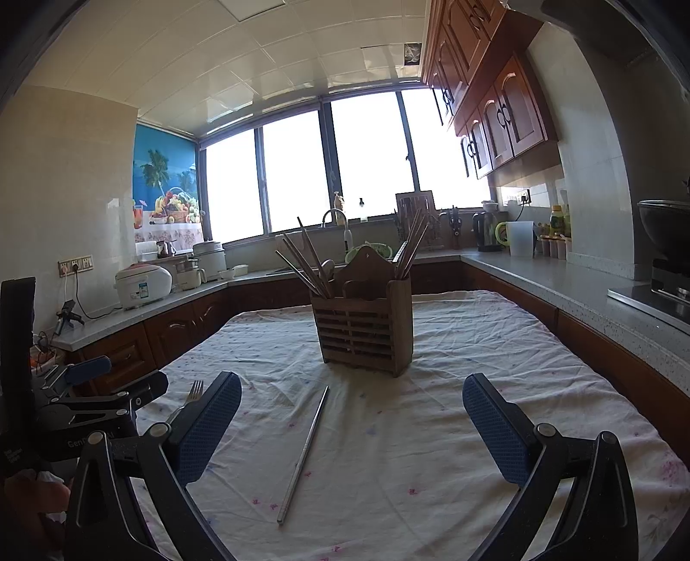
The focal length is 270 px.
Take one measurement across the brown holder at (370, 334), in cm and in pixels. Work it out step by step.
Real span ≈ 15.5 cm
Edges: (319, 341), (412, 324)
Span in pixels = sqrt((412 - 319)^2 + (341 - 324)^2) = 95 px
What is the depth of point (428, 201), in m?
1.71
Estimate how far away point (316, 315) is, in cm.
43.4
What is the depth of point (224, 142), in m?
2.13
